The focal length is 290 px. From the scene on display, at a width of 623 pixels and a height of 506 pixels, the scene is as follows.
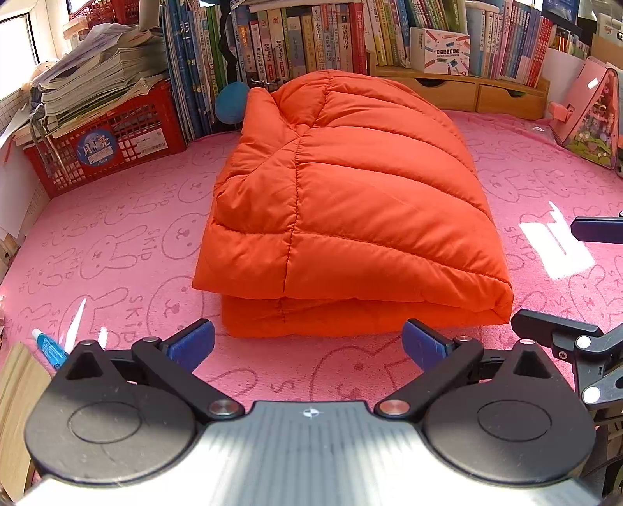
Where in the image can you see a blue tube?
(49, 350)

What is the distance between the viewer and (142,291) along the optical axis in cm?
25.1

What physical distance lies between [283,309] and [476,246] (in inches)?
5.26

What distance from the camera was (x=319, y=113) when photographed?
237 mm

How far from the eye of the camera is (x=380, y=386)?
179mm

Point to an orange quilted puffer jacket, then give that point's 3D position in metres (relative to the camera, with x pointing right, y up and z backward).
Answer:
(347, 210), at (0.021, 0.024, -0.168)

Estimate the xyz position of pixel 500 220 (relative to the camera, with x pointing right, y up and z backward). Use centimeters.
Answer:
(22.0, 3.7, -28.3)

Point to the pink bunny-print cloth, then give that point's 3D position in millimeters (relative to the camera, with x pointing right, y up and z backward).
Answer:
[117,241], at (-243, 13, -308)

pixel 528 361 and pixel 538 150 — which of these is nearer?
pixel 528 361

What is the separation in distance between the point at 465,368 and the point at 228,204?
0.168 metres

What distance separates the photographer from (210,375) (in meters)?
0.192

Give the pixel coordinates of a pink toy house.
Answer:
(592, 113)

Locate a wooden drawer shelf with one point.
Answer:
[479,90]

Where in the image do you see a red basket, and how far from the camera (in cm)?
(105,148), 42.7 cm

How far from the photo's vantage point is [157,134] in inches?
17.17

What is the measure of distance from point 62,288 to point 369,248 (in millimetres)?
357

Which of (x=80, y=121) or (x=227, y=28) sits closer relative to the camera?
(x=80, y=121)

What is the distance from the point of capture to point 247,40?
15.72 inches

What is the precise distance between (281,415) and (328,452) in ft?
0.046

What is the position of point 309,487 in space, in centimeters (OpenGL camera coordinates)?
(0.0, -3.9, -3.6)

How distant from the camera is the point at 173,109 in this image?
419 millimetres

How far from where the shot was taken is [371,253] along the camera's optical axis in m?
0.159
